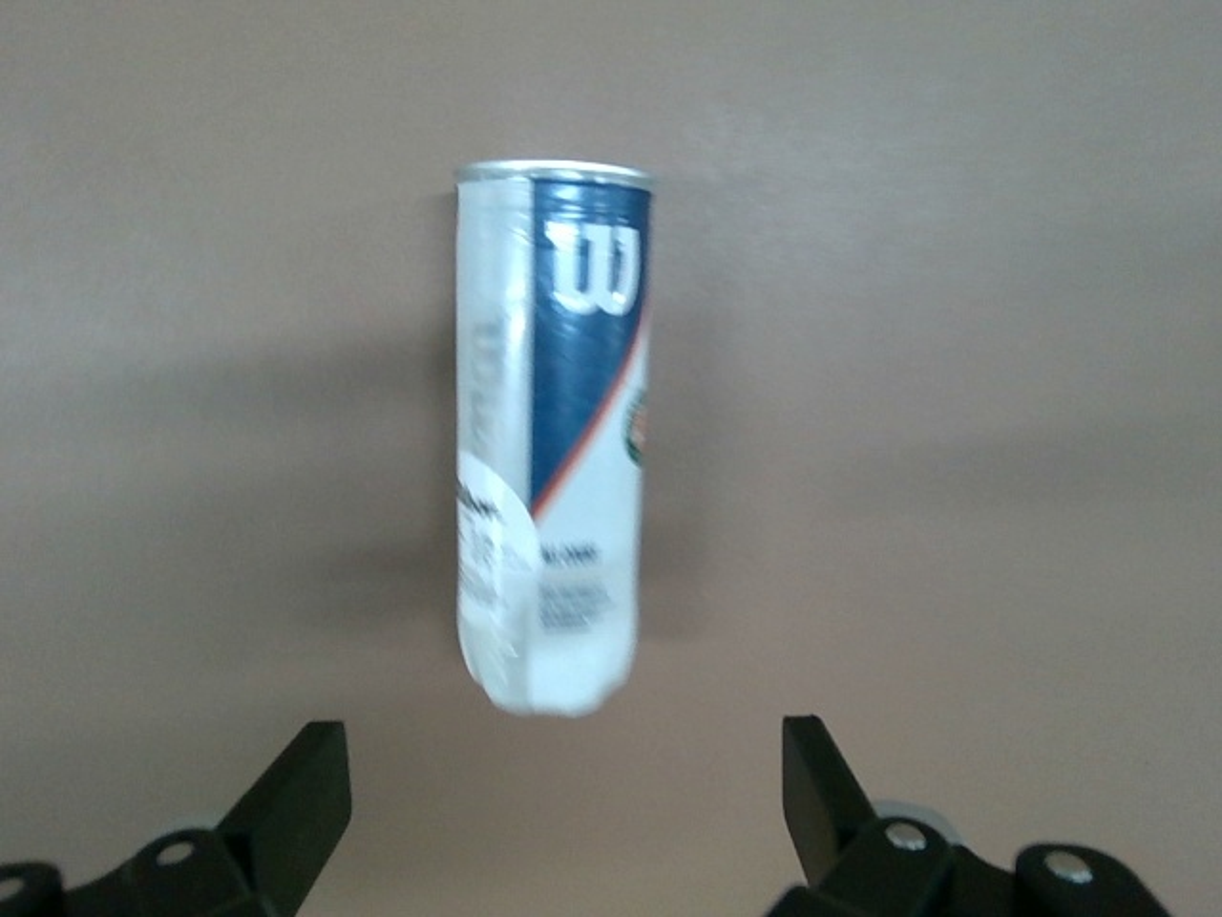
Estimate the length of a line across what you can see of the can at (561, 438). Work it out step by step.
Actual size ≈ 6.8 cm
Opposite edges: (457, 438), (640, 438)
Size in pixels = 640 − 457 = 183 px
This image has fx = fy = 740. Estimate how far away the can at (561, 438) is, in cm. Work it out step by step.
Depth = focal length × actual size ÷ size in pixels = 740 × 6.8 ÷ 183 = 27.5 cm
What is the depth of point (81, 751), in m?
0.366
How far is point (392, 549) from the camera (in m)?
0.340
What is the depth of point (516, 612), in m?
0.276
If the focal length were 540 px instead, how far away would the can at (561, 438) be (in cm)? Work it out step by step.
Depth = focal length × actual size ÷ size in pixels = 540 × 6.8 ÷ 183 = 20.1 cm
